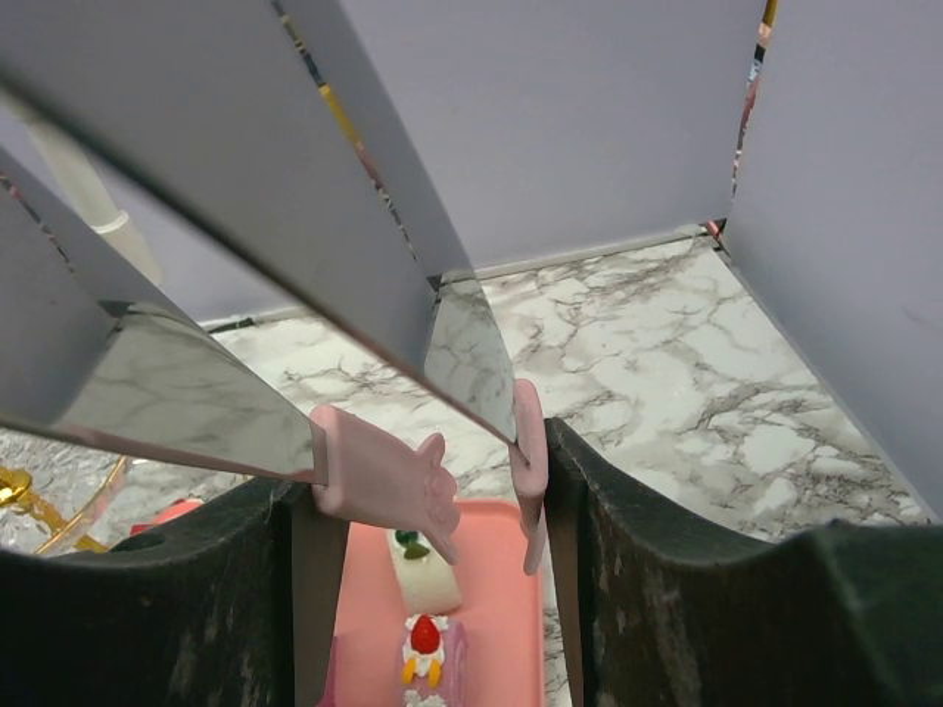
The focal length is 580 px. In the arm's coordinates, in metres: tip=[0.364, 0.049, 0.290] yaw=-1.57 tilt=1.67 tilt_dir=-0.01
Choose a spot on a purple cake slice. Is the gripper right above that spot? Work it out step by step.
Purple cake slice: at (430, 656)
Going straight down, the gripper lands: below the image
Offset right in the image ≈ -0.047 m
Offset up in the image ≈ 0.021 m
Image right, in the arm's axes = (cos(yaw), sin(yaw)) = (cos(-1.57), sin(-1.57)) = (0.001, -1.000)
Image up, in the arm's axes = (-sin(yaw), cos(yaw)) = (1.000, 0.001)
Move = offset right × image right + offset up × image up = -0.047 × (0.001, -1.000) + 0.021 × (1.000, 0.001) = (0.021, 0.047) m
Goal = tip + move = (0.364, 0.049) + (0.021, 0.047) = (0.385, 0.096) m
Length of the move = √(0.021² + 0.047²) = 0.051 m
Lined up (within 0.02 m)? 0.051 ≥ 0.02, so no
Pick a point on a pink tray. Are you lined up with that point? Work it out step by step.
Pink tray: at (503, 610)
Going straight down, the gripper lands: below the image
Offset right in the image ≈ -0.010 m
Offset up in the image ≈ 0.064 m
Image right, in the arm's axes = (cos(yaw), sin(yaw)) = (cos(-1.57), sin(-1.57)) = (0.001, -1.000)
Image up, in the arm's axes = (-sin(yaw), cos(yaw)) = (1.000, 0.001)
Move = offset right × image right + offset up × image up = -0.010 × (0.001, -1.000) + 0.064 × (1.000, 0.001) = (0.064, 0.010) m
Goal = tip + move = (0.364, 0.049) + (0.064, 0.010) = (0.428, 0.059) m
Length of the move = √(0.064² + 0.010²) = 0.065 m
Lined up (within 0.02 m)? 0.065 ≥ 0.02, so no
